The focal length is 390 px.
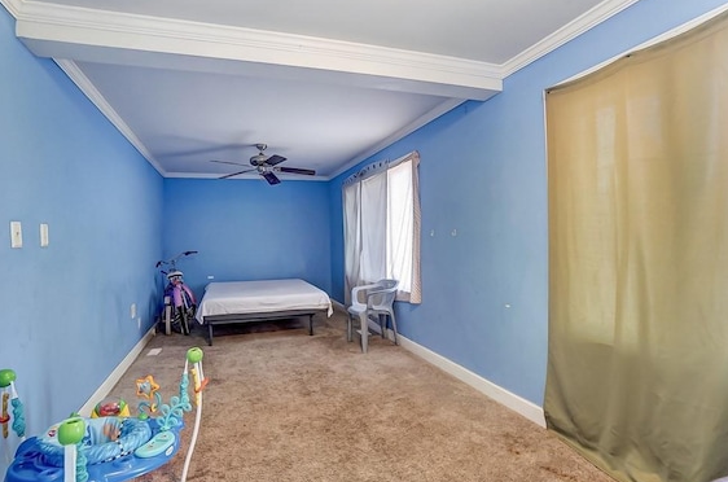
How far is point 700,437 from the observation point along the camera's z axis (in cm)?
160

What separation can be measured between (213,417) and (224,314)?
202 cm

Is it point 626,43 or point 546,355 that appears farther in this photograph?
point 546,355

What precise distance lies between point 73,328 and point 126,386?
39.2 inches

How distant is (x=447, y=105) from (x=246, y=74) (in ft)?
5.73

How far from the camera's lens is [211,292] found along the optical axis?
509cm

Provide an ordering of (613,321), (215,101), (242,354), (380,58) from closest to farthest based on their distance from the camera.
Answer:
(613,321)
(380,58)
(215,101)
(242,354)

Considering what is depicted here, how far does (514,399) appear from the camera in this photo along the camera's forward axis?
265cm

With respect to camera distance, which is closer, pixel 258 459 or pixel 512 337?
pixel 258 459

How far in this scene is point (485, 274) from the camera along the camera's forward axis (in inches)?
117

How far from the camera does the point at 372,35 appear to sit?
2.22 m

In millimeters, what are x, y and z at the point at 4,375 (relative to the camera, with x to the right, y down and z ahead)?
(-1393, 519, 1447)

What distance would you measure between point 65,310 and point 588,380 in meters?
3.02

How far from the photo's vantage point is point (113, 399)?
9.42ft

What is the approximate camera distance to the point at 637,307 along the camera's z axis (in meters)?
1.85

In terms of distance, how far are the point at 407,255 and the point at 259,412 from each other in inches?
87.6

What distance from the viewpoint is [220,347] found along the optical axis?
4.27 metres

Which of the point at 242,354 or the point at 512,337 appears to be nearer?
the point at 512,337

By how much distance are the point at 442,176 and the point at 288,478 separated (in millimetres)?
2612

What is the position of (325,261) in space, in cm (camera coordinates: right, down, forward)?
(-71, 37, 708)

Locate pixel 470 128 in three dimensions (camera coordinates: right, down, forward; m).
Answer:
(0.84, -0.89, 3.12)

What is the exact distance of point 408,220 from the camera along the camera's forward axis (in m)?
4.18

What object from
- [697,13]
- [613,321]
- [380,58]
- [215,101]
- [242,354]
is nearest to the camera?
[697,13]
